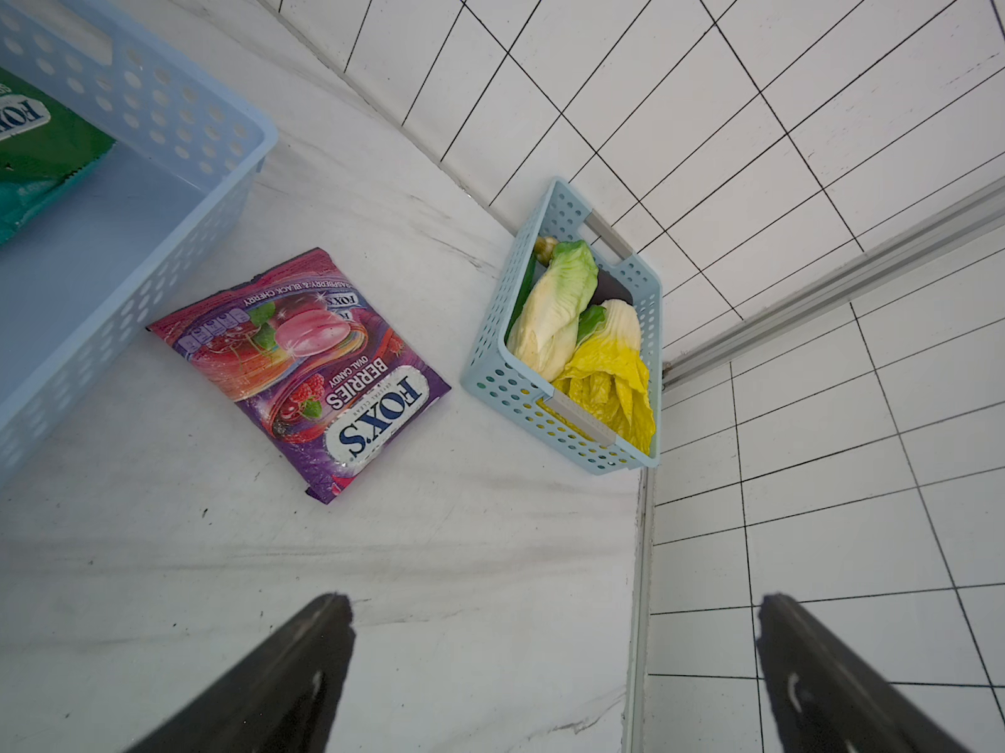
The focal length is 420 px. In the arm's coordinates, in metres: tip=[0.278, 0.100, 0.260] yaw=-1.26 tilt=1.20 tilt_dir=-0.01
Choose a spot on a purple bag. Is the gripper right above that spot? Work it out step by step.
Purple bag: pixel (303, 365)
Spot straight below the gripper: (290, 665)
Offset right in the image ~ -0.055 m (as if seen from straight overhead; perspective puts the point's pixel right of the landing spot)
Offset up in the image ~ 0.164 m
Image right, in the arm's axes = (cos(yaw), sin(yaw)) = (cos(-1.26), sin(-1.26)) = (0.306, -0.952)
Image up, in the arm's axes = (-sin(yaw), cos(yaw)) = (0.952, 0.306)
Move = offset right * image right + offset up * image up = -0.055 * (0.306, -0.952) + 0.164 * (0.952, 0.306) = (0.139, 0.103) m
Target = tip + move = (0.278, 0.100) + (0.139, 0.103) = (0.417, 0.203) m
Distance to move = sqrt(0.139**2 + 0.103**2) = 0.173 m
Lined up (within 0.02 m)? 0.173 >= 0.02, so no
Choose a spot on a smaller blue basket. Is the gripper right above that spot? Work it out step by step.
Smaller blue basket: pixel (490, 365)
Spot straight below the gripper: (290, 665)
Offset right in the image ~ 0.075 m
Offset up in the image ~ 0.208 m
Image right, in the arm's axes = (cos(yaw), sin(yaw)) = (cos(-1.26), sin(-1.26)) = (0.306, -0.952)
Image up, in the arm's axes = (-sin(yaw), cos(yaw)) = (0.952, 0.306)
Move = offset right * image right + offset up * image up = 0.075 * (0.306, -0.952) + 0.208 * (0.952, 0.306) = (0.221, -0.008) m
Target = tip + move = (0.278, 0.100) + (0.221, -0.008) = (0.499, 0.092) m
Distance to move = sqrt(0.221**2 + (-0.008)**2) = 0.221 m
Lined up (within 0.02 m)? 0.221 >= 0.02, so no
